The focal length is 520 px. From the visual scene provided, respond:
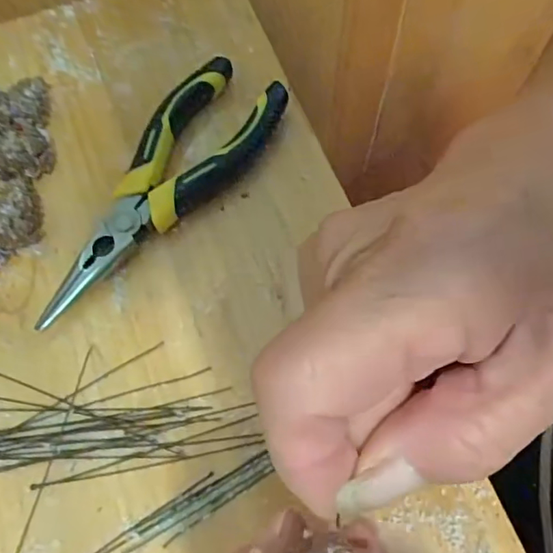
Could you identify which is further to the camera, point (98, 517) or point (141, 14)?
point (141, 14)

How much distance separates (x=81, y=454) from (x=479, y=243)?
183 mm

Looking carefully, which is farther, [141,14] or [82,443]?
[141,14]

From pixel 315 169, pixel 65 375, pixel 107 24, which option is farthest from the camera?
pixel 107 24

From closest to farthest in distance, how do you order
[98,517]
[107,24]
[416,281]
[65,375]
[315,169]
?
1. [416,281]
2. [98,517]
3. [65,375]
4. [315,169]
5. [107,24]

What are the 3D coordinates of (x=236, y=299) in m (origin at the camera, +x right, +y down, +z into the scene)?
(-0.018, 0.011, 0.240)

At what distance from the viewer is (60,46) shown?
300mm

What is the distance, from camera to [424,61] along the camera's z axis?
64.6 cm

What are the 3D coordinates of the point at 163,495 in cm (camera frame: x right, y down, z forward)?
(-4.5, 8.7, 20.9)

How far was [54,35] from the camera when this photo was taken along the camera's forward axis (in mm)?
303

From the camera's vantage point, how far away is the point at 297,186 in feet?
0.869

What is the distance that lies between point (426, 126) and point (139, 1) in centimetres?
52.4

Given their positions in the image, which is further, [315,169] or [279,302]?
[315,169]

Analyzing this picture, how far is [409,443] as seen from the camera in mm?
114

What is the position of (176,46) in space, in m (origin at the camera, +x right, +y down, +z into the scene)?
(-0.058, -0.133, 0.302)

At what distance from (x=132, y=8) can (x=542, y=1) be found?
0.499 metres

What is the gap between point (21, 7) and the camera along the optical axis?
57.6 centimetres

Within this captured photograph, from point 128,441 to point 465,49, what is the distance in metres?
0.620

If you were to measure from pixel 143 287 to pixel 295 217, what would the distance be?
8.1cm

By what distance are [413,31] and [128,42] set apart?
0.411 m

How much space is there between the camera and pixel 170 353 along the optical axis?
0.758 ft

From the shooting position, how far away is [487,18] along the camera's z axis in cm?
60.3

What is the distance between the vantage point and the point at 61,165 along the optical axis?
10.59 inches
